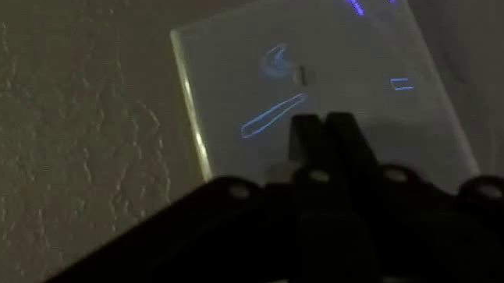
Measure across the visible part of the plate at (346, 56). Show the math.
True size ~ 8.8 cm
Opposite edges: (196, 144), (459, 62)
Size in the image = sqrt((459 - 196)**2 + (144 - 62)**2) = 275 px
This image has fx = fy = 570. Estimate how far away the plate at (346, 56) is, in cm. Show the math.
Distance = focal length * true size / size in the image = 570 * 8.8 / 275 = 18.2 cm
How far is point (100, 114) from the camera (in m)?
0.203
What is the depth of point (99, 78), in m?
0.207
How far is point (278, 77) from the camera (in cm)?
19.2
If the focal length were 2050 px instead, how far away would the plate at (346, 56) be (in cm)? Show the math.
Distance = focal length * true size / size in the image = 2050 * 8.8 / 275 = 65.6 cm
